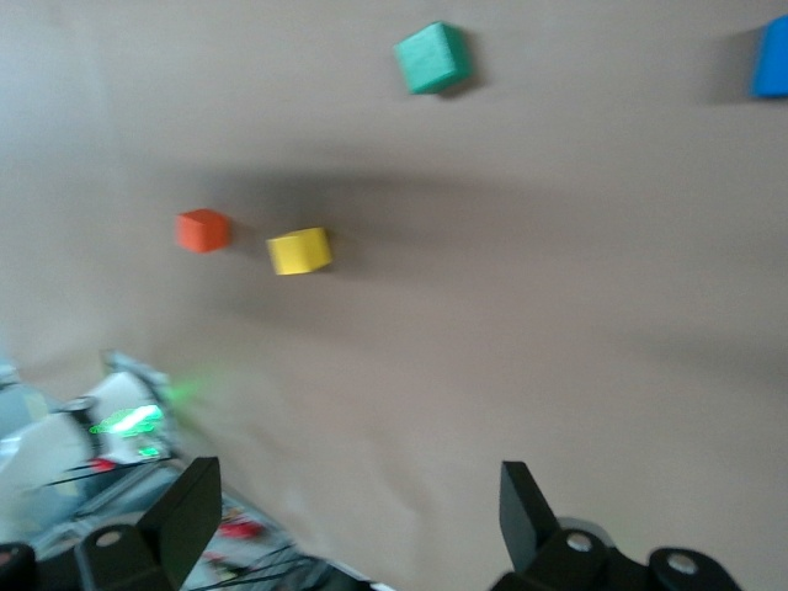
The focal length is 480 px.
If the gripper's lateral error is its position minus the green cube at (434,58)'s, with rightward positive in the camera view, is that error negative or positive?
negative

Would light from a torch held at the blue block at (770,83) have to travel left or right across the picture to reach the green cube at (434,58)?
left

